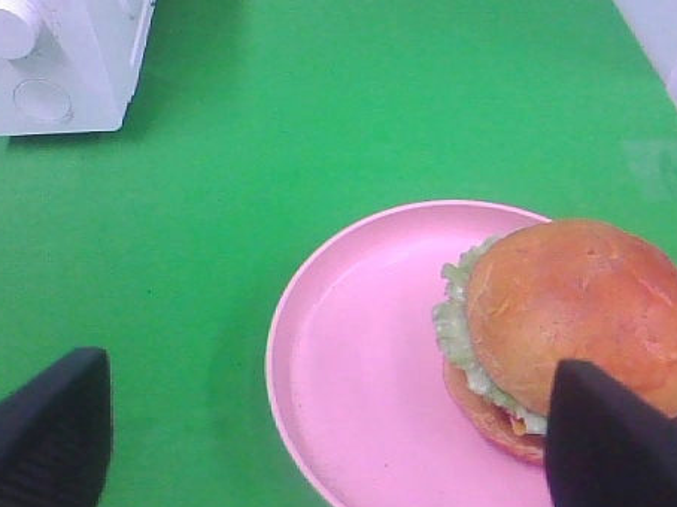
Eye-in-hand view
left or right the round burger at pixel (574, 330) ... right
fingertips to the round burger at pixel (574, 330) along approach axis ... 16.9 centimetres
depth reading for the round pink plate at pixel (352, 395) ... 39.1 centimetres
